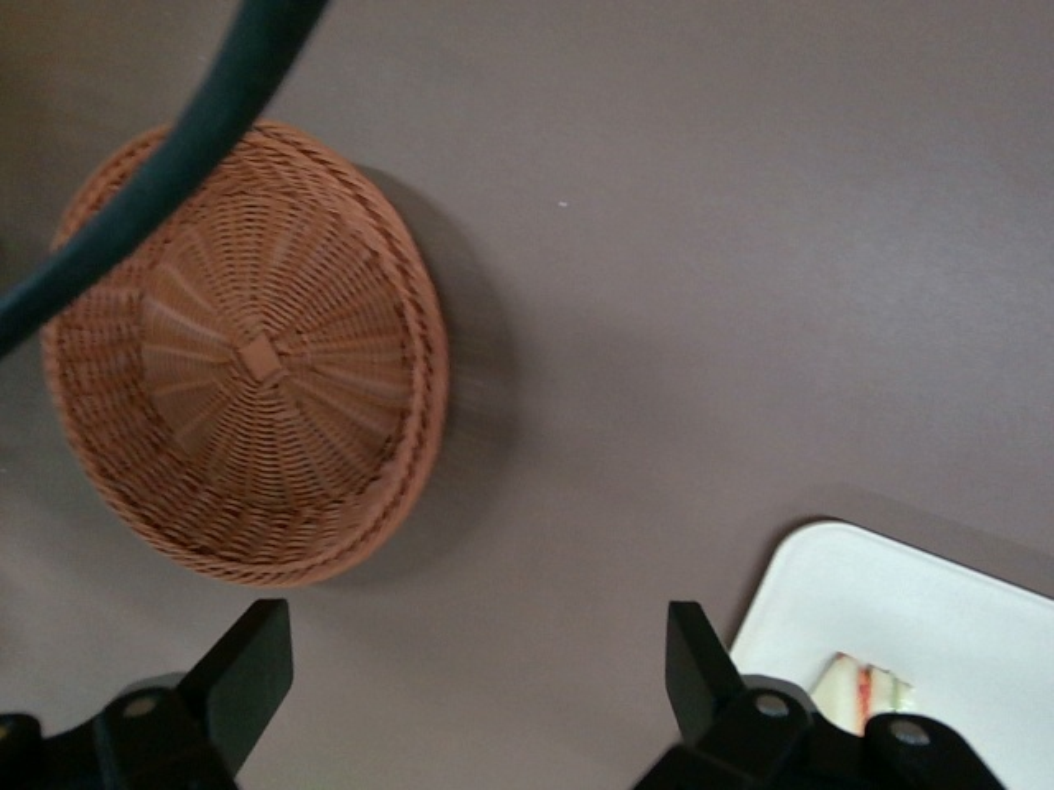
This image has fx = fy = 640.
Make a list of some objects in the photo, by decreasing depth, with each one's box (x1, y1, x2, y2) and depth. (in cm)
1. brown wicker basket: [44, 122, 448, 586]; 43.7 cm
2. white tray: [731, 522, 1054, 790]; 36.3 cm

